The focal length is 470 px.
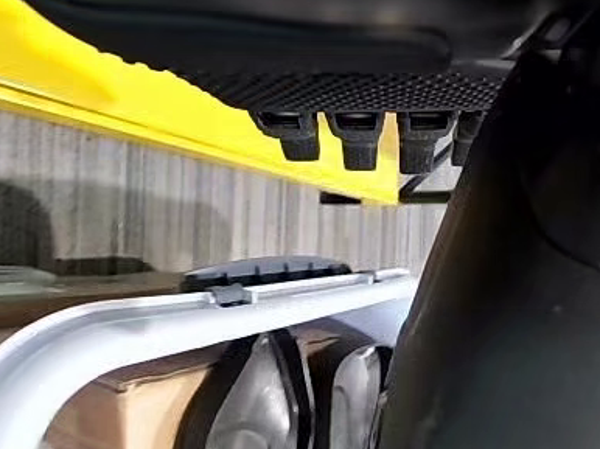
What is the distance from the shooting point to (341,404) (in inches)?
15.46

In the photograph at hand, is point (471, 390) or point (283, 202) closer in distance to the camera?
point (471, 390)

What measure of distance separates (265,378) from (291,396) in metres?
0.034

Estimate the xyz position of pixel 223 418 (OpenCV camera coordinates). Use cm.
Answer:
(-4.7, 12.5, 32.7)

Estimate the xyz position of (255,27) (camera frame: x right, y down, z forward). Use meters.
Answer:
(-0.005, -0.022, 0.054)

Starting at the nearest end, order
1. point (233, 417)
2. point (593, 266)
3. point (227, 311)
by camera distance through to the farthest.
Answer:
point (593, 266) → point (227, 311) → point (233, 417)

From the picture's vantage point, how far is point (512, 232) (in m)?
0.049

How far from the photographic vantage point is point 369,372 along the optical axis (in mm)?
412

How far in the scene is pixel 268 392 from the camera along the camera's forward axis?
35.3 centimetres

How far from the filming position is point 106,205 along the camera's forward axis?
2.329 ft

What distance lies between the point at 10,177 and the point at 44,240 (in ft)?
0.270

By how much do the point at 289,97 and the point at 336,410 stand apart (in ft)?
1.134

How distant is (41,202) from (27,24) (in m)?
0.279

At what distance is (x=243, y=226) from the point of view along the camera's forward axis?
89.1 centimetres

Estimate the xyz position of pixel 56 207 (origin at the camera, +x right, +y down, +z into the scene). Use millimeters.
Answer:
(-297, -23, 664)

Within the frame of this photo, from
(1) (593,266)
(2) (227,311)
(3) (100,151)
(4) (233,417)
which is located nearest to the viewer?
(1) (593,266)

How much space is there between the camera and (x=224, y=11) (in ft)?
0.175

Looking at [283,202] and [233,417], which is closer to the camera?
[233,417]

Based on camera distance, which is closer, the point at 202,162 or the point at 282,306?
the point at 282,306

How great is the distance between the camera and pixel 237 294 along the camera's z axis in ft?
0.845

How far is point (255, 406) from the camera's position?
1.132 feet

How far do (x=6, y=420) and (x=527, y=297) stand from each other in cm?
20.3
